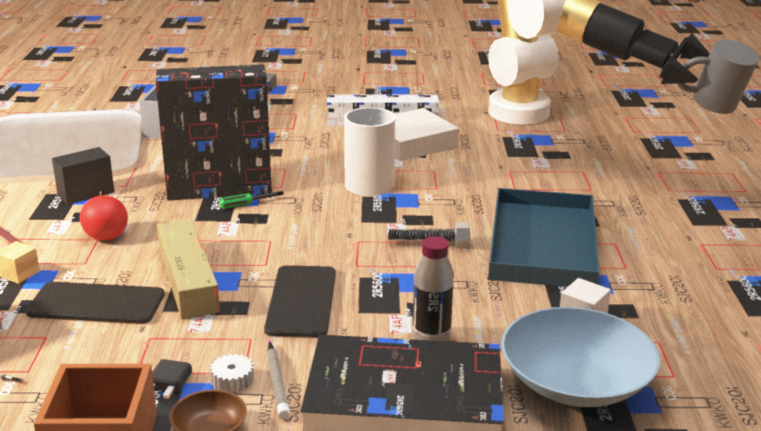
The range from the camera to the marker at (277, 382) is 1.07 m.
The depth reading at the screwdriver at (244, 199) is 1.47 m.
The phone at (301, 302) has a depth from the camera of 1.23 m.
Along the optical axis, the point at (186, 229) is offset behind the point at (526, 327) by 0.19 m.
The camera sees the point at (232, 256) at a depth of 1.34 m.
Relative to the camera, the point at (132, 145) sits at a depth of 1.67 m.
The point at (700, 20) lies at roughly 2.40 m from the camera.
